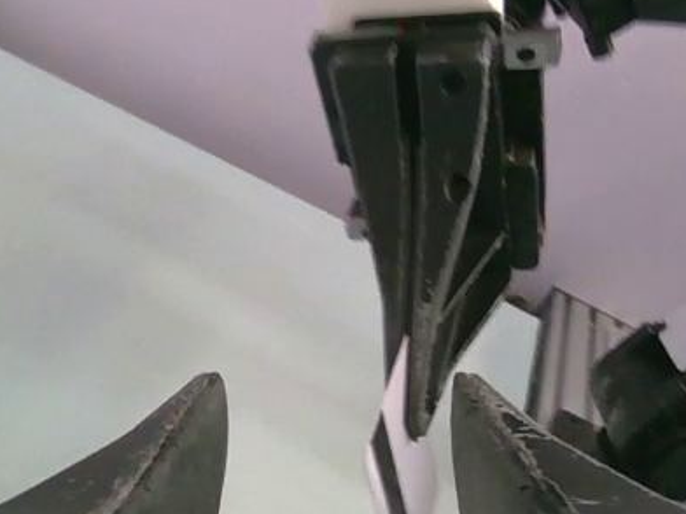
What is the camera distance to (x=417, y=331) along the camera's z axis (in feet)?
0.795

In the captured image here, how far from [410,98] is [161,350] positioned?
1.132 feet

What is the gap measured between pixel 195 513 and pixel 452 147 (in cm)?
15.6

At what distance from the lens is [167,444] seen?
0.102 m

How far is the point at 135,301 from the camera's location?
1.846 feet

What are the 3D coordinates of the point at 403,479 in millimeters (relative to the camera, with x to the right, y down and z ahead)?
(20, 73, 243)

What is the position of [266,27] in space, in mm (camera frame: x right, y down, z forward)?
(-78, -234, 781)

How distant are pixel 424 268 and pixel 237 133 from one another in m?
0.632

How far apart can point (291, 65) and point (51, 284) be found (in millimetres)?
364

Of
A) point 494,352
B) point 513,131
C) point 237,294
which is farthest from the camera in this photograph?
point 494,352

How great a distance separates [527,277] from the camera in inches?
32.48

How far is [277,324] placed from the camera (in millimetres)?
602

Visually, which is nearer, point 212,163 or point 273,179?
point 212,163

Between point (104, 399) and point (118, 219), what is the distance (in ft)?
0.681

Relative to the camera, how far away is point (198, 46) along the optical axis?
31.86 inches

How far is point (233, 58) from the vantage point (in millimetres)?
805

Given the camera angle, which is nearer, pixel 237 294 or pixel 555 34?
pixel 555 34

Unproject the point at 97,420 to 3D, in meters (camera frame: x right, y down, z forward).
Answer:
(-0.153, 0.102, 0.462)

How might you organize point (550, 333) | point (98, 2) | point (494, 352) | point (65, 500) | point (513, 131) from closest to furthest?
1. point (65, 500)
2. point (513, 131)
3. point (494, 352)
4. point (550, 333)
5. point (98, 2)

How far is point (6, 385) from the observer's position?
0.459 meters

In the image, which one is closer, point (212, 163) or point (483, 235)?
point (483, 235)

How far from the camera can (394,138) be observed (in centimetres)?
24.2

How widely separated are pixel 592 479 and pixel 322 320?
54.0 centimetres
